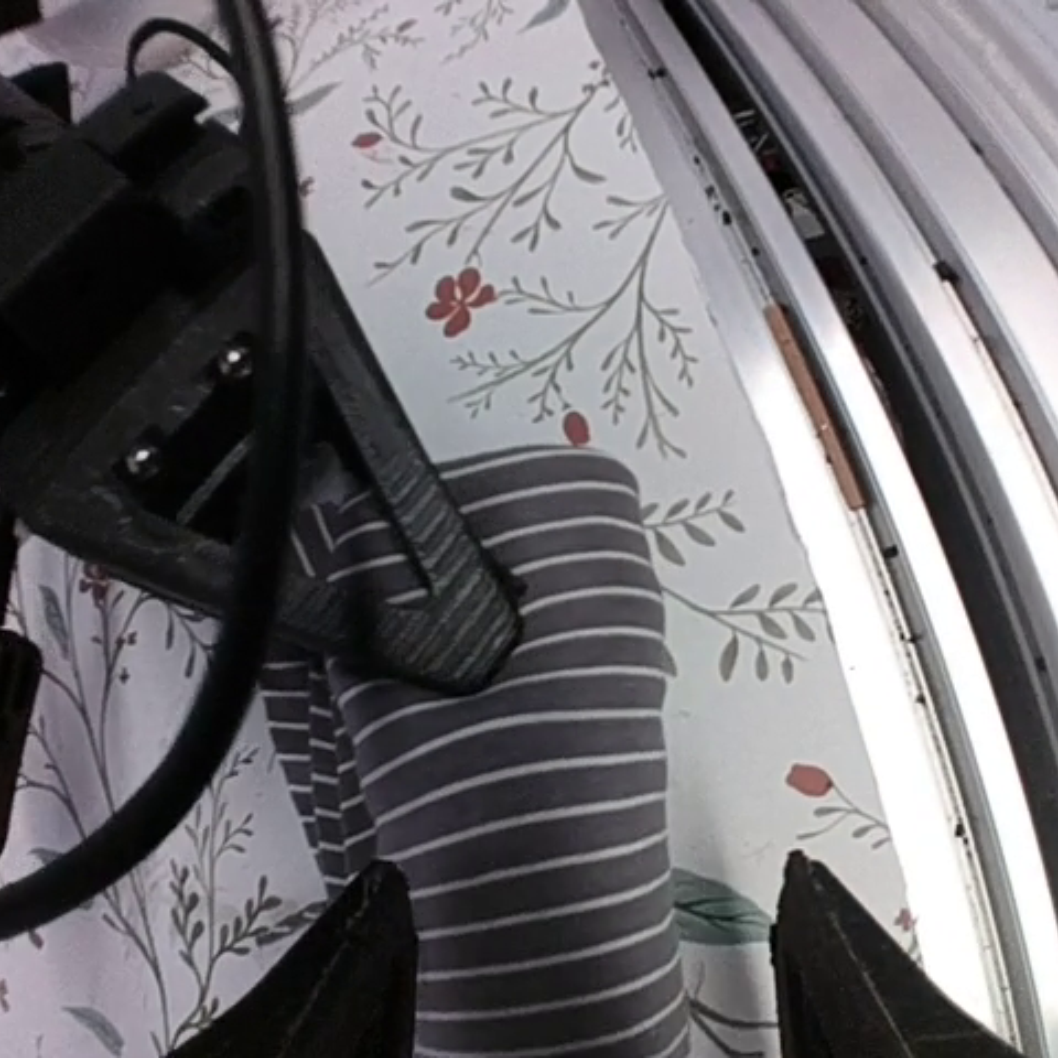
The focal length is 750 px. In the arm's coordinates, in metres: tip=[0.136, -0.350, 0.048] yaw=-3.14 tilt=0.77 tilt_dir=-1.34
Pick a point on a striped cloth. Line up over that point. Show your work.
Striped cloth: at (514, 799)
Where the gripper would land: (607, 888)
Gap right in the picture ~ -0.013 m
Gap up in the picture ~ 0.014 m
Picture right, in the arm's axes = (cos(yaw), sin(yaw)) = (cos(-3.14), sin(-3.14)) = (-1.000, -0.002)
Picture up, in the arm's axes = (-sin(yaw), cos(yaw)) = (0.002, -1.000)
Move = gap right * picture right + gap up * picture up = -0.013 * (-1.000, -0.002) + 0.014 * (0.002, -1.000) = (0.013, -0.014) m
Goal = tip + move = (0.136, -0.350) + (0.013, -0.014) = (0.149, -0.364) m
Distance to move = sqrt(0.013**2 + (-0.014)**2) = 0.019 m
Lined up already (within 0.02 m)? 0.019 < 0.02, so yes
